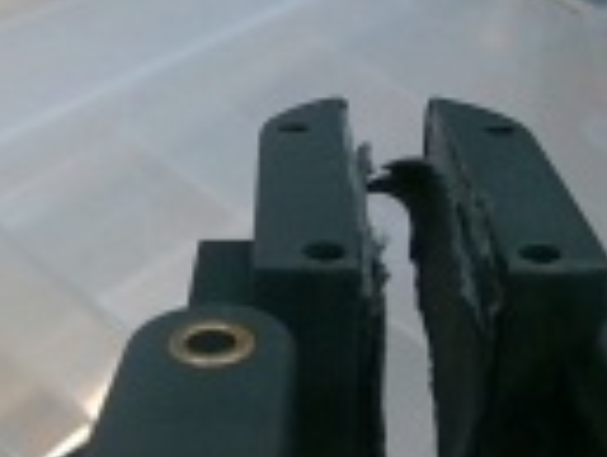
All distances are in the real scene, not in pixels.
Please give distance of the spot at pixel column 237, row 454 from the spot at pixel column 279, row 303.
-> 2.2 cm
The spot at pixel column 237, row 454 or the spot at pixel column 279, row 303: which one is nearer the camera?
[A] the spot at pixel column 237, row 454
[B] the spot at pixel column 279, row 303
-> [A]
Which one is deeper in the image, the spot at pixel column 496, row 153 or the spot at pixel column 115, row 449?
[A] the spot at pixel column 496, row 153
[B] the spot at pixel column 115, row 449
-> [A]
